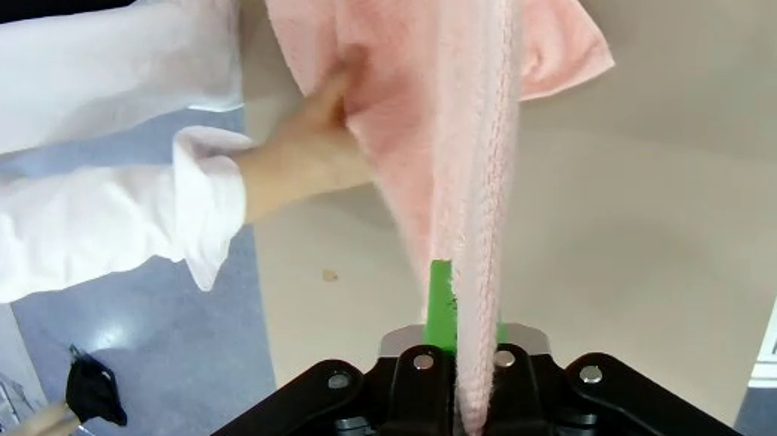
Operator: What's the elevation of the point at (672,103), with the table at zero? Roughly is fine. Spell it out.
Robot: Zero centimetres
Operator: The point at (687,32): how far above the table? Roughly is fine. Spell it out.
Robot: Zero centimetres
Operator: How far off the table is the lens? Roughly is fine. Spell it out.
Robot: Fifty centimetres
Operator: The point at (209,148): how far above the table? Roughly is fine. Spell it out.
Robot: Sixteen centimetres
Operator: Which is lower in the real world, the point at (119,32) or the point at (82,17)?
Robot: The point at (119,32)
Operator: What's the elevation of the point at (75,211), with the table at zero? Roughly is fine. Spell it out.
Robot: Twenty-four centimetres
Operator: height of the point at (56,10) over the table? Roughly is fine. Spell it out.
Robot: Twenty-three centimetres
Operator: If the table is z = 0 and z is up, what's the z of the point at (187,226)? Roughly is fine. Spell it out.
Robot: Nineteen centimetres
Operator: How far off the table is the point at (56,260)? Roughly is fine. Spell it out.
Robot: Twenty-six centimetres
